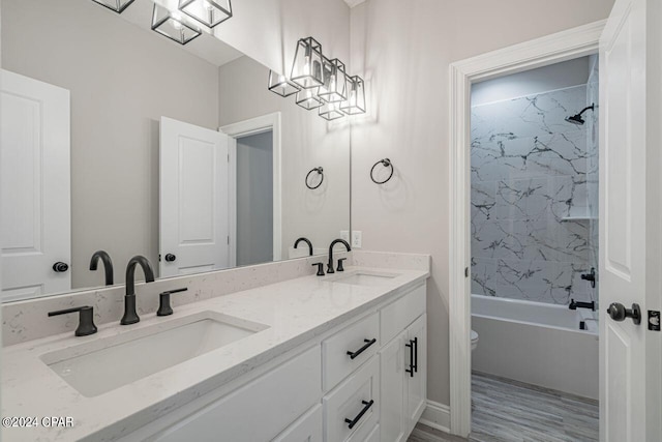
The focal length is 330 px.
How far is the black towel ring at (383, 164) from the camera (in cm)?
210.8
